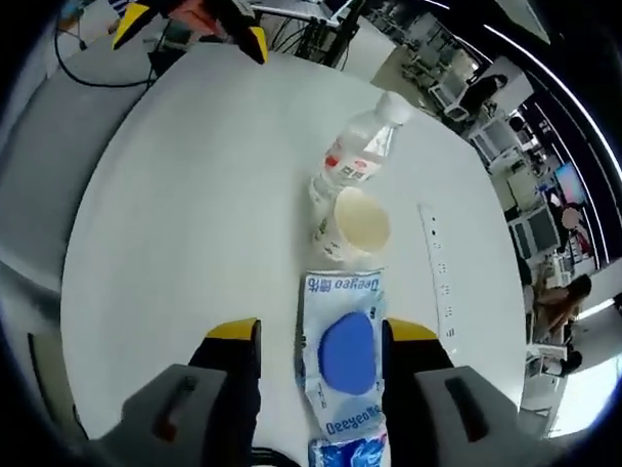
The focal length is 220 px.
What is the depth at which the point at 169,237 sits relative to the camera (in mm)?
211

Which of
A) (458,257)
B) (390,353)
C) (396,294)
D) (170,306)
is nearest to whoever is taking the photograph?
(390,353)

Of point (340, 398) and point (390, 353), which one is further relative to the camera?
point (340, 398)

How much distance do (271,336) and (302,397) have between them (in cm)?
8.5

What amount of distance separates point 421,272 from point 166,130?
0.48 m

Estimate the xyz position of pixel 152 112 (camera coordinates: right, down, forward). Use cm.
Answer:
(-27.7, -20.4, 25.3)

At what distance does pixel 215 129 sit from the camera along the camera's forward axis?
0.936 ft

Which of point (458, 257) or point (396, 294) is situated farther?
point (458, 257)

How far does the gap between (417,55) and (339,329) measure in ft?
16.41

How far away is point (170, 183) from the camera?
0.760ft

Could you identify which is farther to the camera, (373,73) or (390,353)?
(373,73)

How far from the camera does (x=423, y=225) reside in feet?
1.21

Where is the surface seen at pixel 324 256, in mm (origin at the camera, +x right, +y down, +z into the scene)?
(18, 29, 273)

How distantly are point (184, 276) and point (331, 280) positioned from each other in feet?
0.55

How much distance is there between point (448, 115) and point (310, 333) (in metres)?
3.15

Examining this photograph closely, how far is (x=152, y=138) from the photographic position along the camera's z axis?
0.786 feet

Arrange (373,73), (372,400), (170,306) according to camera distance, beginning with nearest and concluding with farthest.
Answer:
(170,306)
(372,400)
(373,73)

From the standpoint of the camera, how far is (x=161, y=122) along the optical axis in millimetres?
254

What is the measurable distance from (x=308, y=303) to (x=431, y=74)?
4.76 m

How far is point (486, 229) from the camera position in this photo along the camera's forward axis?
0.49 metres

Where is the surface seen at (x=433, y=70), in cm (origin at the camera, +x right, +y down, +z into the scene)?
(244.5, -325.9, 287.2)

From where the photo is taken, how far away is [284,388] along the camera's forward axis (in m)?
0.20

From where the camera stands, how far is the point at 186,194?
0.776 ft
